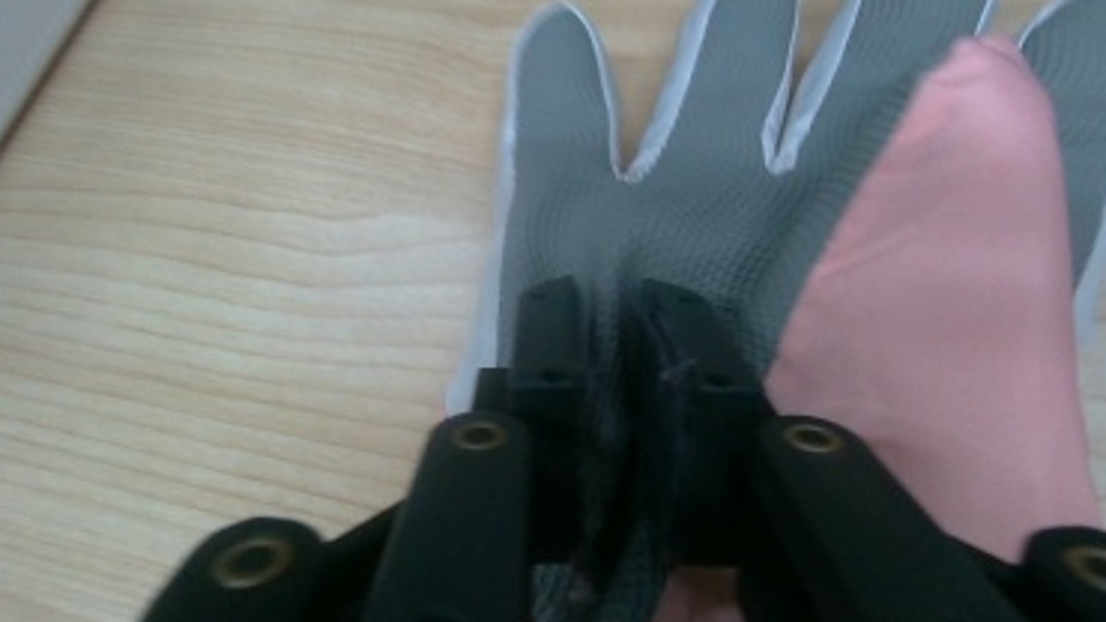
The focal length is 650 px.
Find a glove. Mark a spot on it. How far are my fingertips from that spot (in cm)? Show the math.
Where the fingertips would meet: pixel (594, 345), depth: about 11.2 cm
Glove: pixel (868, 216), depth: about 11.8 cm
Forward = object depth - fingertip depth = 11.8 - 11.2 = 0.6 cm
Right of the fingertips: about 5.0 cm
Down from the fingertips: about -2.3 cm
Distance = sqrt(forward^2 + right^2 + down^2) = sqrt(0.6^2 + 5.0^2 + (-2.3)^2) = 5.5 cm
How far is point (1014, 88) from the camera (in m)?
0.12
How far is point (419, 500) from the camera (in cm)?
6.1
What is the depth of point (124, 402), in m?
0.15
